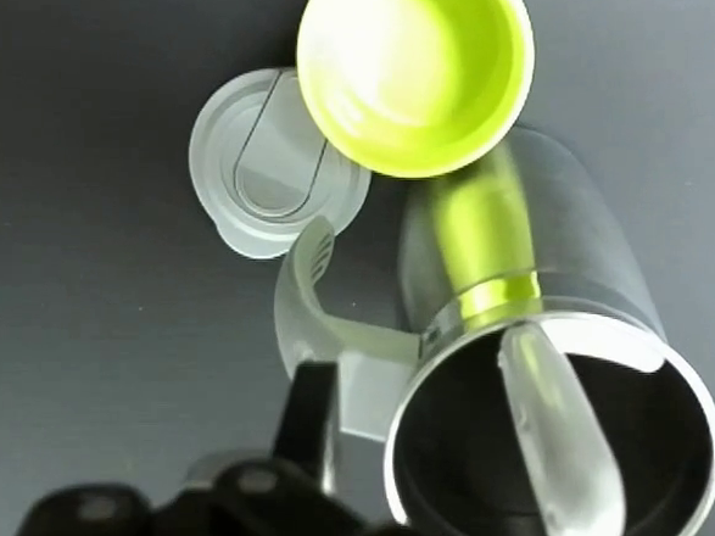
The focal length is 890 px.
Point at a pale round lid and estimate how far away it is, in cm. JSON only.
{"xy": [273, 179], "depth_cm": 42.4}
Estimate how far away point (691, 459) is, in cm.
22.9
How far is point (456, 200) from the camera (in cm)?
32.2
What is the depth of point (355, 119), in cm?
36.6
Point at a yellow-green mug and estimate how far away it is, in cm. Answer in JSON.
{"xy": [414, 29], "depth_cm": 39.7}
